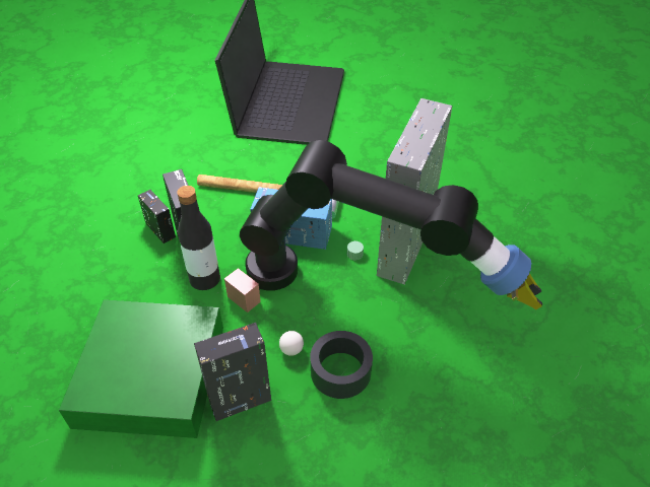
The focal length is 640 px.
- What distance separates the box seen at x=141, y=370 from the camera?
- 41.3 in
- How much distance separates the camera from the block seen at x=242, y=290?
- 46.2 in
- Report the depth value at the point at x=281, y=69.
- 68.6 in
